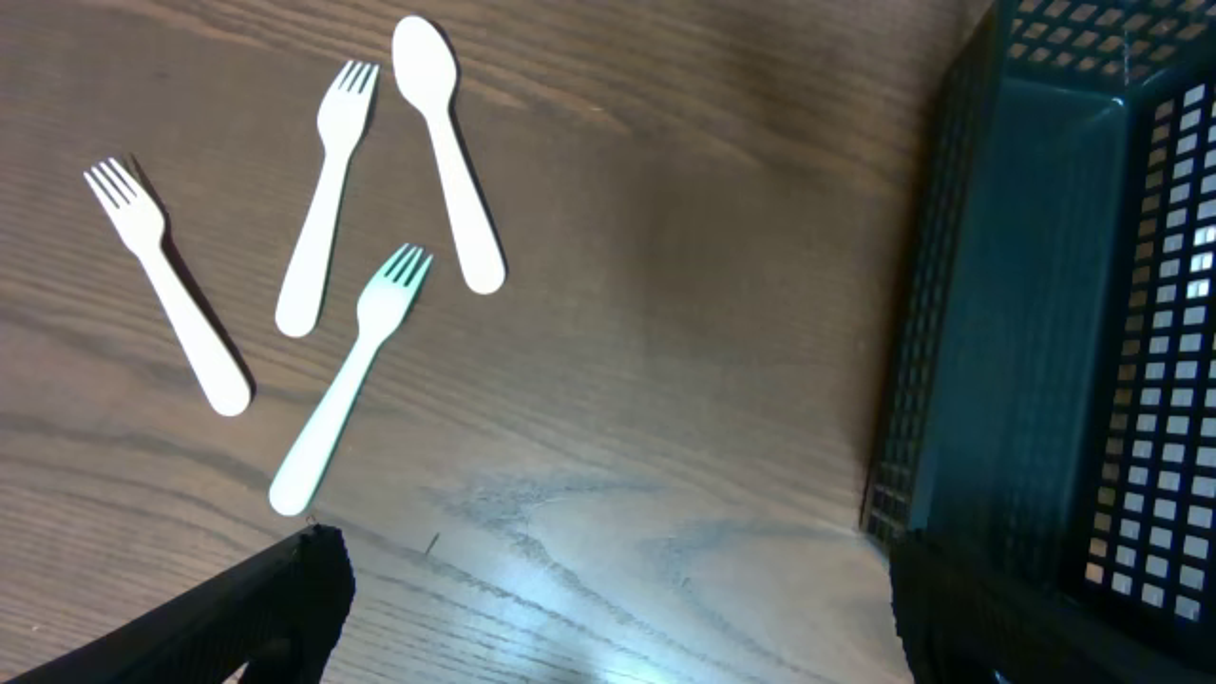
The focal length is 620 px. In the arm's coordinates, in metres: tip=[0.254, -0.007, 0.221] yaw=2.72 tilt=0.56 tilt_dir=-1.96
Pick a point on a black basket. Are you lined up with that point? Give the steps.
Black basket: at (1045, 455)
Where the gripper would land: (619, 454)
Offset right in the image ≈ 0.218 m
Offset up in the image ≈ 0.002 m
Image right, in the arm's axes = (cos(yaw), sin(yaw)) = (cos(2.72), sin(2.72)) = (-0.912, 0.409)
Image up, in the arm's axes = (-sin(yaw), cos(yaw)) = (-0.409, -0.912)
Move = offset right × image right + offset up × image up = 0.218 × (-0.912, 0.409) + 0.002 × (-0.409, -0.912) = (-0.200, 0.087) m
Target = tip + move = (0.254, -0.007) + (-0.200, 0.087) = (0.054, 0.080) m
Distance to move = √((-0.200)² + 0.087²) = 0.218 m
Lined up (within 0.02 m)? 0.218 ≥ 0.02, so no
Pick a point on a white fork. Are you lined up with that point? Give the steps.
White fork: at (137, 217)
Where the gripper would land: (619, 454)
Offset right in the image ≈ -0.273 m
Offset up in the image ≈ 0.128 m
Image right, in the arm's axes = (cos(yaw), sin(yaw)) = (cos(2.72), sin(2.72)) = (-0.912, 0.409)
Image up, in the arm's axes = (-sin(yaw), cos(yaw)) = (-0.409, -0.912)
Move = offset right × image right + offset up × image up = -0.273 × (-0.912, 0.409) + 0.128 × (-0.409, -0.912) = (0.197, -0.228) m
Target = tip + move = (0.254, -0.007) + (0.197, -0.228) = (0.451, -0.235) m
Distance to move = √(0.197² + (-0.228)²) = 0.301 m
Lined up (within 0.02 m)? 0.301 ≥ 0.02, so no
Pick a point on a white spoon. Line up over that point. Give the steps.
White spoon: at (424, 59)
Where the gripper would land: (619, 454)
Offset right in the image ≈ -0.111 m
Offset up in the image ≈ 0.218 m
Image right, in the arm's axes = (cos(yaw), sin(yaw)) = (cos(2.72), sin(2.72)) = (-0.912, 0.409)
Image up, in the arm's axes = (-sin(yaw), cos(yaw)) = (-0.409, -0.912)
Move = offset right × image right + offset up × image up = -0.111 × (-0.912, 0.409) + 0.218 × (-0.409, -0.912) = (0.012, -0.244) m
Target = tip + move = (0.254, -0.007) + (0.012, -0.244) = (0.266, -0.251) m
Distance to move = √(0.012² + (-0.244)²) = 0.244 m
Lined up already (within 0.02 m)? 0.244 ≥ 0.02, so no
